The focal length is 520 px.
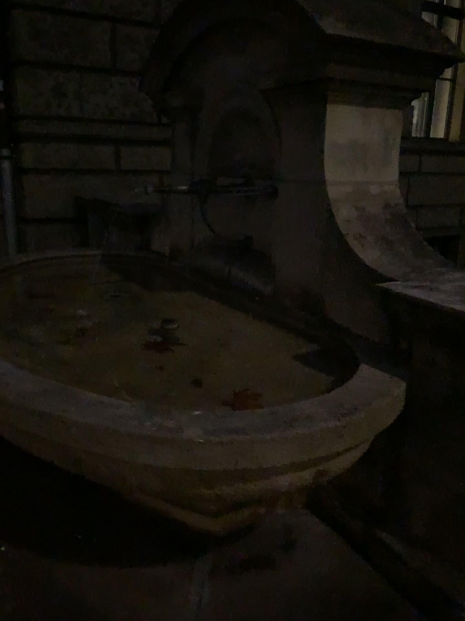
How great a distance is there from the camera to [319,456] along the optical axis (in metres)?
1.42

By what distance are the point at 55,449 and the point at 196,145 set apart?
205cm

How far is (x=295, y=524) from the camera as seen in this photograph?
6.96ft

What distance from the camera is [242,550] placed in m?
1.97

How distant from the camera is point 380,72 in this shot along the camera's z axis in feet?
6.36

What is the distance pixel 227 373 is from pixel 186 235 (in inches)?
36.9

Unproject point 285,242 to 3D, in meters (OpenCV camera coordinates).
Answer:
(0.24, -0.27, 2.33)

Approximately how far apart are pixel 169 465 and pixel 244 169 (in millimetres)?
1816

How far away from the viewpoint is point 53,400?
143cm

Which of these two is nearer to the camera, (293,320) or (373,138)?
(373,138)

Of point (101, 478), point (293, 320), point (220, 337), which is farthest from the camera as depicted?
point (220, 337)

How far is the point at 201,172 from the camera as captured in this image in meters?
3.06

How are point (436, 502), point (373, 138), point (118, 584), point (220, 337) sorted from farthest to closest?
point (220, 337) > point (373, 138) > point (118, 584) > point (436, 502)

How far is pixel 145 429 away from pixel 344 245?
3.59 ft

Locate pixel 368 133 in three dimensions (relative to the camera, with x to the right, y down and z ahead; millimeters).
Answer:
(560, -697, 2121)

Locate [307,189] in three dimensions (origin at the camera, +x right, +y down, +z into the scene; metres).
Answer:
(0.31, -0.47, 2.12)

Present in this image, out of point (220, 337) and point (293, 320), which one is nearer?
point (293, 320)

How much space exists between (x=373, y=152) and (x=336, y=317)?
71 cm

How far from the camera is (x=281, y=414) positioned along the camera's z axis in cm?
139

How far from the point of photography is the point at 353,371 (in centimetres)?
198

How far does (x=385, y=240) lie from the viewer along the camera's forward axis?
205cm

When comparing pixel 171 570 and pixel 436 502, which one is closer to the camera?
pixel 436 502

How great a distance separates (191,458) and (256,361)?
1482 millimetres
